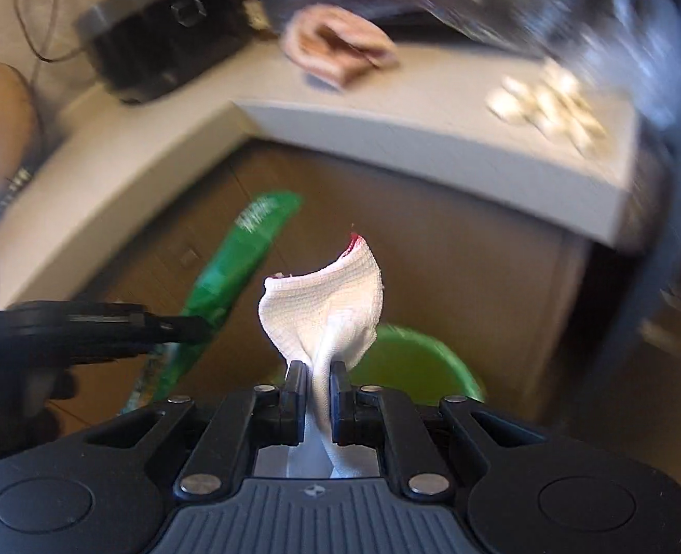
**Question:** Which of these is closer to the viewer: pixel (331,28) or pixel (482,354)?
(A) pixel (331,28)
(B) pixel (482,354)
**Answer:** (A) pixel (331,28)

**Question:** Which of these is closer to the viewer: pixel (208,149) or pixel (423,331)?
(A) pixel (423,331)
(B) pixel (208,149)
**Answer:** (B) pixel (208,149)

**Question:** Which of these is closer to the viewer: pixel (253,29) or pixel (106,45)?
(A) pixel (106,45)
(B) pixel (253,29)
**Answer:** (A) pixel (106,45)

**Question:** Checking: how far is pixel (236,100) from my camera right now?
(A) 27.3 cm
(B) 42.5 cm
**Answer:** (B) 42.5 cm

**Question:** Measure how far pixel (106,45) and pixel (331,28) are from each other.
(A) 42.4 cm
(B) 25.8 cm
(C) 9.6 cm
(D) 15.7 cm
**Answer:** (A) 42.4 cm

